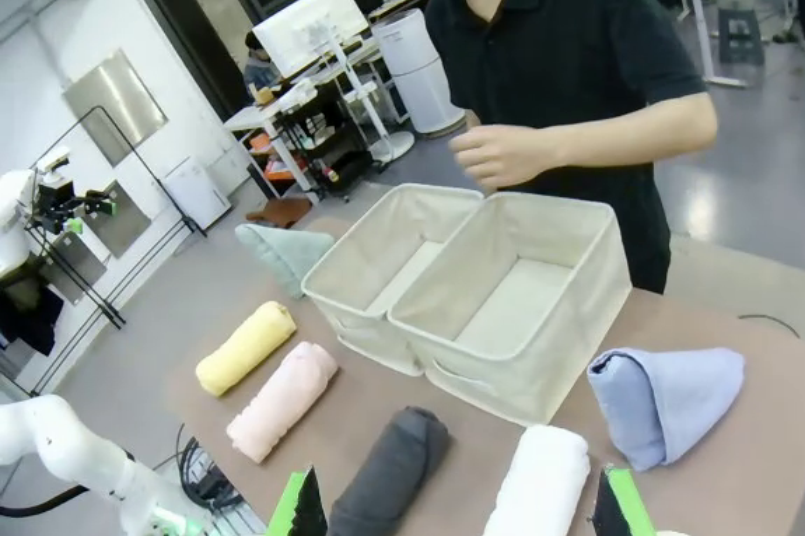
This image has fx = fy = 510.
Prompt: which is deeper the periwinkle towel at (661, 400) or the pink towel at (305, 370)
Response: pink towel

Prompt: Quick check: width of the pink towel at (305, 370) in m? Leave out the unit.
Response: 0.080

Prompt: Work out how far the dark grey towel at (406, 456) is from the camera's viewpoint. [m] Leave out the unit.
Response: 0.614

